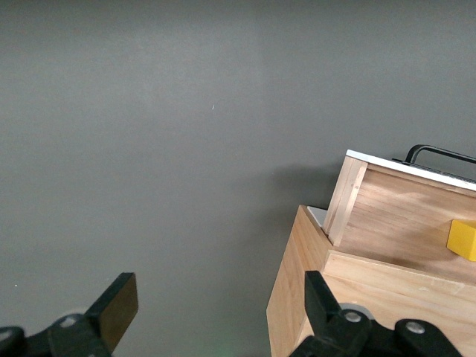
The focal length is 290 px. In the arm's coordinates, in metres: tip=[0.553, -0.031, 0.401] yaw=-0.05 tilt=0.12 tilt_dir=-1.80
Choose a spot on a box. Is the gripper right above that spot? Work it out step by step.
Box: at (288, 290)
Going straight down, the gripper lands at: (239, 170)
Error right in the picture ≈ 0.086 m
Error up in the picture ≈ -0.199 m
Picture right, in the arm's axes = (cos(yaw), sin(yaw)) = (cos(-0.05), sin(-0.05)) = (0.999, -0.050)
Picture up, in the arm's axes = (-sin(yaw), cos(yaw)) = (0.050, 0.999)
Move = error right × picture right + error up × picture up = 0.086 × (0.999, -0.050) + (-0.199) × (0.050, 0.999) = (0.076, -0.203) m
New position = tip + move = (0.553, -0.031) + (0.076, -0.203) = (0.629, -0.234) m
Length of the move = √(0.076² + (-0.203)²) = 0.217 m
Lined up (within 0.02 m)? 0.217 ≥ 0.02, so no
